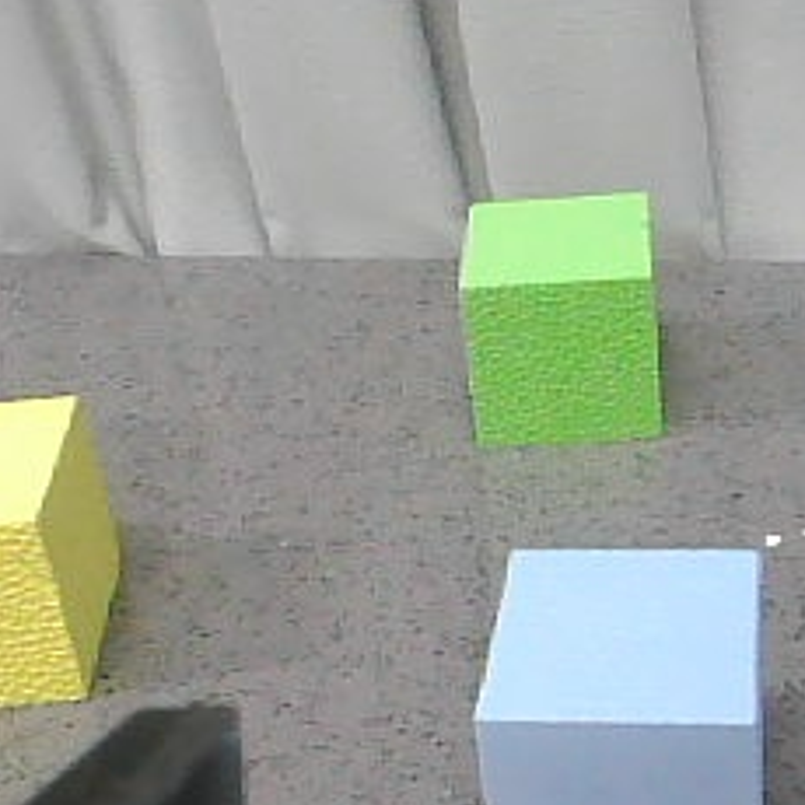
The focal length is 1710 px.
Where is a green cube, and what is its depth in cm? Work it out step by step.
Position in the image: (554, 278)
Edges: (552, 201), (566, 442)
Size in the image = sqrt((566 - 552)^2 + (442 - 201)^2) = 241 px
Physical size: about 8.0 cm
Depth = focal length * physical size / size in the image = 1710 * 8.0 / 241 = 56.8 cm
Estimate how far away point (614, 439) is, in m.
0.56
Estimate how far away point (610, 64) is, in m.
0.62
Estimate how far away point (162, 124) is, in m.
0.67
